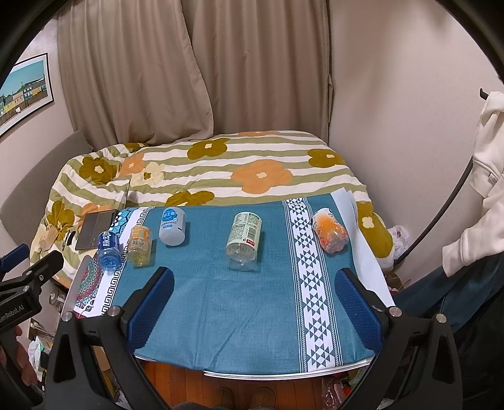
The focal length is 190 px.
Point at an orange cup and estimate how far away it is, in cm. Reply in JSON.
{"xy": [330, 234], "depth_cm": 36.0}
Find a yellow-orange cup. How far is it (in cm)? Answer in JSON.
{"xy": [141, 246], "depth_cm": 36.5}
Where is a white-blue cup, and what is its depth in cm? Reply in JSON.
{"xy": [171, 225], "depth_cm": 39.4}
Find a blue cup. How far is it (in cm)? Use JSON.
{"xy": [109, 248], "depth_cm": 35.5}
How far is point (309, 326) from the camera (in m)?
0.282
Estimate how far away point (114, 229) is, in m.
0.473
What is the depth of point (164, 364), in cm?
23.6
